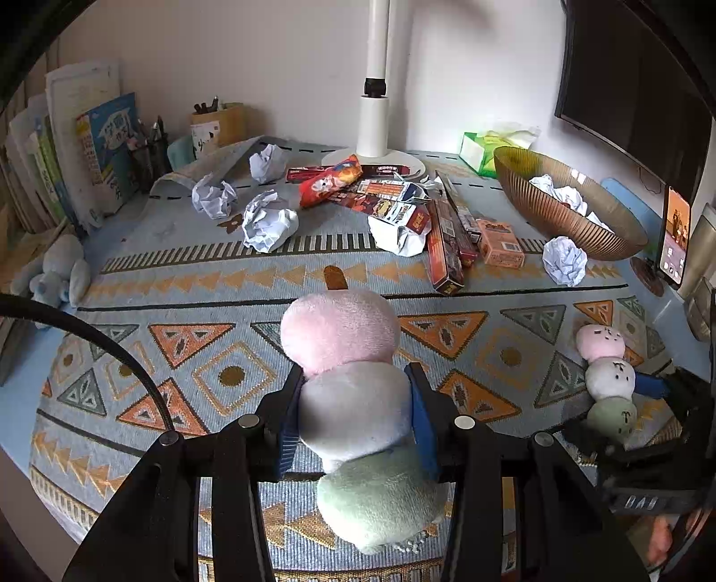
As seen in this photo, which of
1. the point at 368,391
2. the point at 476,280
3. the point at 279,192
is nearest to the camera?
the point at 368,391

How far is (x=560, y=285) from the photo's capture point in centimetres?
23.3

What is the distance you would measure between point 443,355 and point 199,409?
0.548 ft

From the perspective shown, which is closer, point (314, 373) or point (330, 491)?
point (330, 491)

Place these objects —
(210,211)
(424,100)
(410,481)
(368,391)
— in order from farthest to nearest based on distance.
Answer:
(424,100) > (210,211) > (368,391) > (410,481)

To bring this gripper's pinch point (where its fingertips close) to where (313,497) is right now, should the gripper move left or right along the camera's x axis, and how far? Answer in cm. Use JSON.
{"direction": "left", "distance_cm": 2.2}

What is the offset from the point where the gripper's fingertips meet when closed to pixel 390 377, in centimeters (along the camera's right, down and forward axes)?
(1.4, -0.4, -2.6)

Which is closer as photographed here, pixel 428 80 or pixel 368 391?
pixel 368 391

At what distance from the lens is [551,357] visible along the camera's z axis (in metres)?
0.177

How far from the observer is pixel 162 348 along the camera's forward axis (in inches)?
6.82

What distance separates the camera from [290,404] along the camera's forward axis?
89 mm

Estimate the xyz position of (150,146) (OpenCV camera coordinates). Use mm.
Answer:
(-354, -263, 322)

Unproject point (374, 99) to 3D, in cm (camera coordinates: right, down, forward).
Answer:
(2.8, -28.5, 32.0)

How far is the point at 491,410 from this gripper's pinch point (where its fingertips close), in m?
0.099

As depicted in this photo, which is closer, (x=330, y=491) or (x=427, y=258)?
(x=330, y=491)

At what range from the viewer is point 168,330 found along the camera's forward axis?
185mm

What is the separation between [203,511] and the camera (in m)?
0.101

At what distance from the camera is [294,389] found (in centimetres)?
9.9

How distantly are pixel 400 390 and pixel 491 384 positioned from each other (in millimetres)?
101

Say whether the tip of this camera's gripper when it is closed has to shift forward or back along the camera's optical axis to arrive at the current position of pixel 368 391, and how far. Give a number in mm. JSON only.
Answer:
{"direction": "back", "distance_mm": 34}

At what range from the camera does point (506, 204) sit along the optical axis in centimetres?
34.1

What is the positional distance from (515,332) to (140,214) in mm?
504

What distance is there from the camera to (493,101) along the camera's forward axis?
37.3 centimetres

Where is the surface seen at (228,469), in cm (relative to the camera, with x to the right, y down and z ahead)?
(-3.3, 4.4, 5.6)

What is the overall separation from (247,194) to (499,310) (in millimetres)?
329

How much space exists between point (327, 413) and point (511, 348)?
0.158 m

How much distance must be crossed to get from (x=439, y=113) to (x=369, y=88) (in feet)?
0.541
